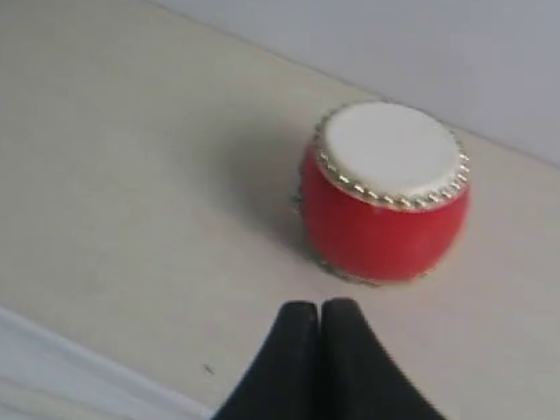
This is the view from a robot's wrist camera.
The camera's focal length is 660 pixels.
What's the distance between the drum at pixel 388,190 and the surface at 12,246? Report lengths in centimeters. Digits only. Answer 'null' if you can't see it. 30.0
